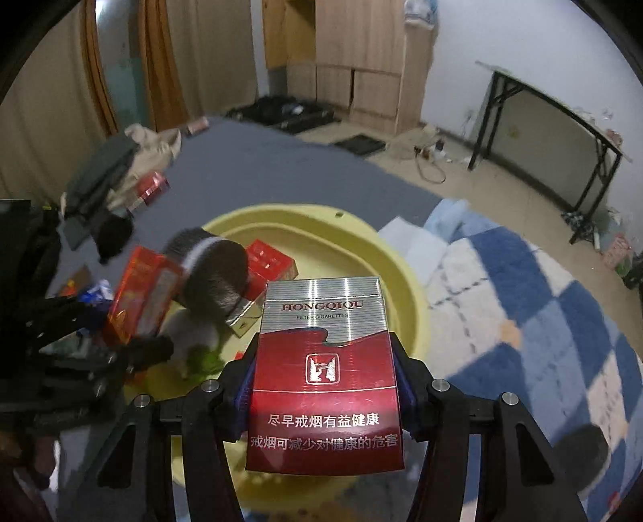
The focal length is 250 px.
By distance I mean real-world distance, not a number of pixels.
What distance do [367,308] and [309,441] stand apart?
0.219 ft

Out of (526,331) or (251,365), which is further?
(526,331)

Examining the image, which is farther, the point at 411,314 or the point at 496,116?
the point at 496,116

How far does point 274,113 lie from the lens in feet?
4.417

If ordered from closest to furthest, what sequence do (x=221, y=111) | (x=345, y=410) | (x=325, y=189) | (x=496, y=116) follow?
(x=345, y=410)
(x=325, y=189)
(x=496, y=116)
(x=221, y=111)

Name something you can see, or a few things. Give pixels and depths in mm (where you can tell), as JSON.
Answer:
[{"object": "dark roll", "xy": [579, 458]}, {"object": "black table", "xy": [568, 112]}, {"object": "blue checked blanket", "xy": [523, 305], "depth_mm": 197}]

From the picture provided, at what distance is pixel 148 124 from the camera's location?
1.241 meters

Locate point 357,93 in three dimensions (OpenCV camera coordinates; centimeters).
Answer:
(23.1, -118.2, 135.8)

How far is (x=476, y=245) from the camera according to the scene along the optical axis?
245 mm

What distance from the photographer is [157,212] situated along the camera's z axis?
32.7 cm

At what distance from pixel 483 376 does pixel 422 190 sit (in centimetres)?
24.5

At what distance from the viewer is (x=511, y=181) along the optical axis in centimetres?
118.0

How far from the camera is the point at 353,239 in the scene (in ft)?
0.729

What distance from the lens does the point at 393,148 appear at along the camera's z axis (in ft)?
4.282

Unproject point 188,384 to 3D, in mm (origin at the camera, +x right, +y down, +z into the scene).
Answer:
(-116, 99, 178)

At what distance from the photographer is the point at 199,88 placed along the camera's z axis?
4.036 ft

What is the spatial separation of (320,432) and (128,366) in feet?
0.368

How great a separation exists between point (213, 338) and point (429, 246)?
0.233 metres
